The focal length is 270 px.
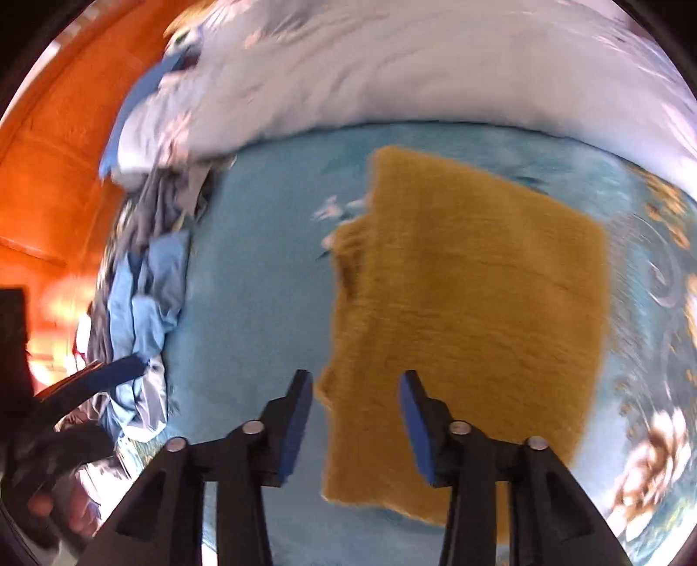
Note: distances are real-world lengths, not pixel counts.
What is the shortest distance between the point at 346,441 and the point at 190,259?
1.035ft

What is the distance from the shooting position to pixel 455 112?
0.717 ft

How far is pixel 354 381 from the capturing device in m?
0.164

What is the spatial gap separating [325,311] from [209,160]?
1.104 ft

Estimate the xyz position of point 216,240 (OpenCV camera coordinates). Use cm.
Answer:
(-17.7, -8.3, 30.9)

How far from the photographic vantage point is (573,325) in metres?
0.130

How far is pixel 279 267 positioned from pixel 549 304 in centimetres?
24.4

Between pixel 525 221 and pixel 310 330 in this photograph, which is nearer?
pixel 525 221

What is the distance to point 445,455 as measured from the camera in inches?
2.64

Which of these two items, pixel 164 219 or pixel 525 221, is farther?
pixel 164 219

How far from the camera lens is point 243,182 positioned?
1.032ft

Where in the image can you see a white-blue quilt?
(392, 74)

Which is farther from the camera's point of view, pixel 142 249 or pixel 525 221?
pixel 142 249

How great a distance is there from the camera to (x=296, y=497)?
0.211 metres

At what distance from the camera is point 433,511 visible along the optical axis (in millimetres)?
138

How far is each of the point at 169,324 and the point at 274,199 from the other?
21.8 cm

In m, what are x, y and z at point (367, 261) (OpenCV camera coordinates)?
(0.010, -0.026, 0.165)

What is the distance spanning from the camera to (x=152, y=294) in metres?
0.305

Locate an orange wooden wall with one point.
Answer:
[52, 166]
